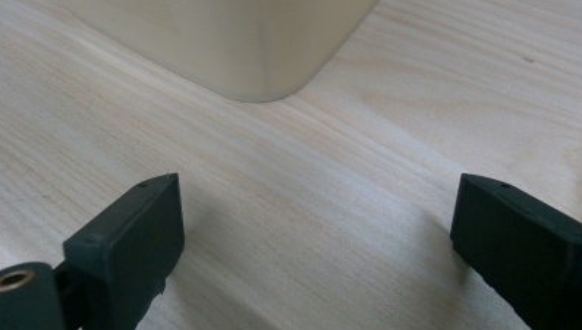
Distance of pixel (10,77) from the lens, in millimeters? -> Around 134 millimeters.
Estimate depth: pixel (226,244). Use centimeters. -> Around 10.0 centimeters.
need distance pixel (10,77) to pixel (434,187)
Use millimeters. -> Around 176 millimeters.
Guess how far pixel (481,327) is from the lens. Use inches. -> Around 3.5 inches.
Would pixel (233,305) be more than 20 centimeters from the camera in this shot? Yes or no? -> No.
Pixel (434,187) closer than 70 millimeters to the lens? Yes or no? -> No.
